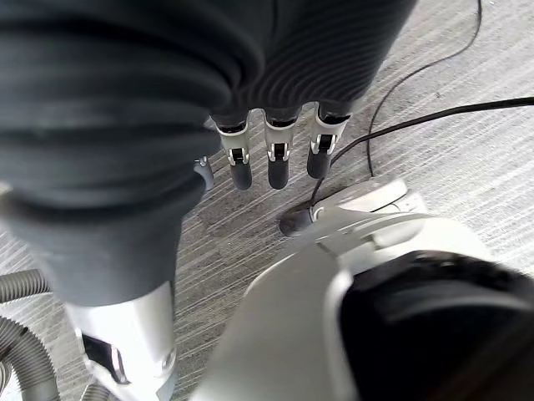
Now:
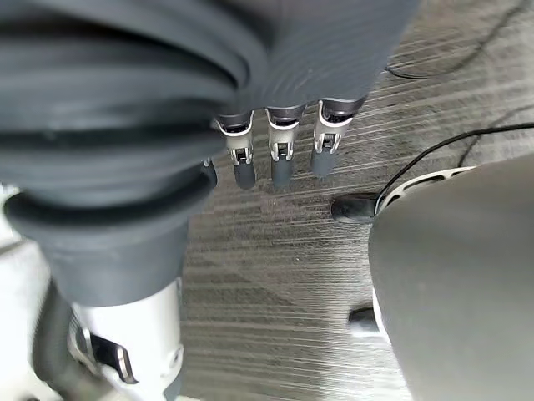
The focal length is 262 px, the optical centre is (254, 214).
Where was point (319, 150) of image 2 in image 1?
on the gripper
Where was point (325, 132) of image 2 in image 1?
on the gripper
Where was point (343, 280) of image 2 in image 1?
hidden
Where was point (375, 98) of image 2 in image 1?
hidden
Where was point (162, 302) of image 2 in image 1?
on the gripper
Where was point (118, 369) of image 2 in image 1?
on the gripper
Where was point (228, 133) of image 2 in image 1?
on the gripper
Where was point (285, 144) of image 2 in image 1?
on the gripper
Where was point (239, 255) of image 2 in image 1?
[220, 304]
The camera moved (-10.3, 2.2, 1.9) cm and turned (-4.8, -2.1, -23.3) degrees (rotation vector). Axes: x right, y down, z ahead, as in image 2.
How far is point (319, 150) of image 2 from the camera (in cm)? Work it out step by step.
Match in image 1: it moves with the camera, so can't triangulate
Depth by eye ~ 15.3 cm
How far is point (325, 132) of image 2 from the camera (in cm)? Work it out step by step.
Match in image 1: it moves with the camera, so can't triangulate
Depth by eye ~ 13.6 cm
